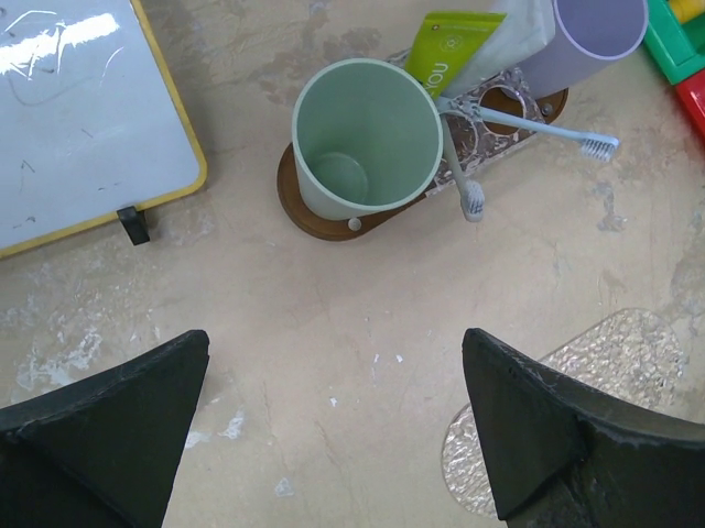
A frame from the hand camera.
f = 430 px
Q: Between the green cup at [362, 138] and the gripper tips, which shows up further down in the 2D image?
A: The gripper tips.
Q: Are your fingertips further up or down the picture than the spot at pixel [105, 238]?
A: Down.
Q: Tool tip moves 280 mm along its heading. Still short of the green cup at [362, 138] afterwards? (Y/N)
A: N.
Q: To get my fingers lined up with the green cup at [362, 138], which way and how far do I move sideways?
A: Right by 0.013 m.
